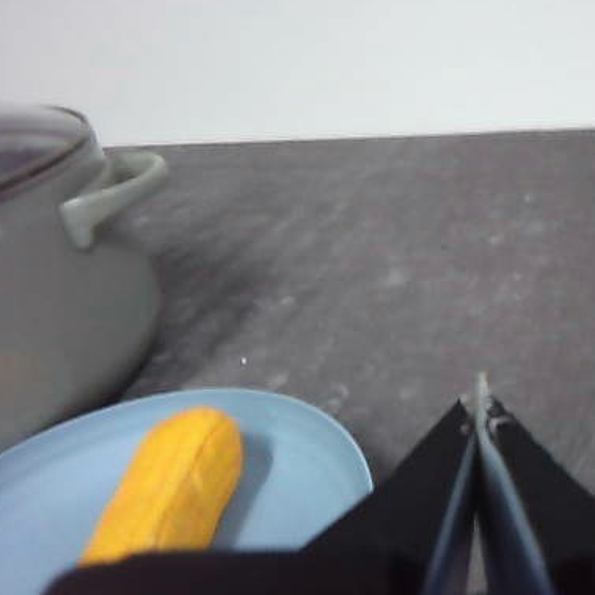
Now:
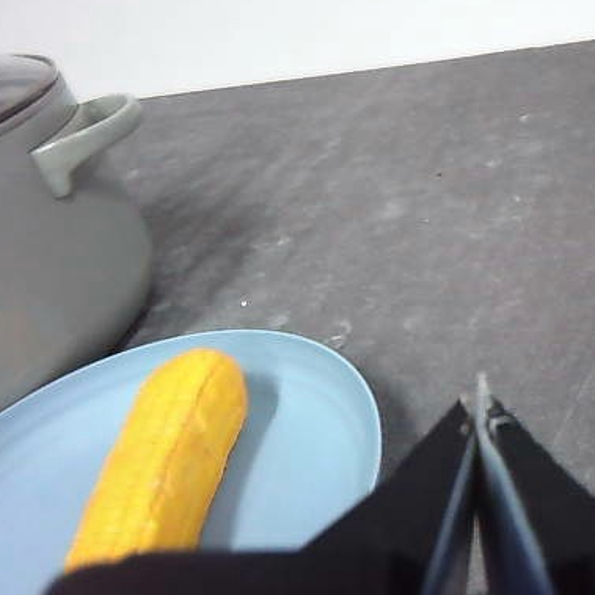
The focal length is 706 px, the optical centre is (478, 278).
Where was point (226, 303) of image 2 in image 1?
[226, 359]
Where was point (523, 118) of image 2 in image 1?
[527, 198]
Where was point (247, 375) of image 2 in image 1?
[244, 437]
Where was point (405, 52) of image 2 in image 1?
[417, 124]
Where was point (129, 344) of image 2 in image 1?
[127, 394]
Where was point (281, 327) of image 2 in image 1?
[279, 388]
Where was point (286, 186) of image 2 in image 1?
[293, 245]
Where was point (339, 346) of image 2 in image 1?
[336, 412]
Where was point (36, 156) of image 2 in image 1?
[63, 209]
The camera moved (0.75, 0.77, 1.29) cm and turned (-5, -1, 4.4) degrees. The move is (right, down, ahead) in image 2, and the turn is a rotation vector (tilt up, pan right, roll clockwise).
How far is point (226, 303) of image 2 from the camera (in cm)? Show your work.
In image 1: (226, 359)
Lens distortion: small
Without the rotation = (226, 359) rotated by (5, 1, -4.4) degrees = (246, 315)
Disparity in x = 246 - 226 = 20 px
Pixels from centre = 246 - 478 = -232 px
Depth = (focal length * move right - pixels from centre * move ahead) / disparity = (706 * 0.75 - (-232) * 1.29) / 20 = (529.5 - (-299.28)) / 20 = 828.78 / 20 = 41.4 cm
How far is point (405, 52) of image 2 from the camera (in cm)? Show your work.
In image 1: (417, 124)
Lens distortion: small
Without the rotation = (417, 124) rotated by (5, 1, -4.4) degrees = (414, 63)
Disparity in y = 63 - 52 = 11 px
Pixels from centre = 63 - 278 = -215 px
Depth = (focal length * move down - pixels from centre * move ahead) / disparity = (706 * 0.77 - (-215) * 1.29) / 11 = (543.62 - (-277.35)) / 11 = 820.97 / 11 = 74.6 cm
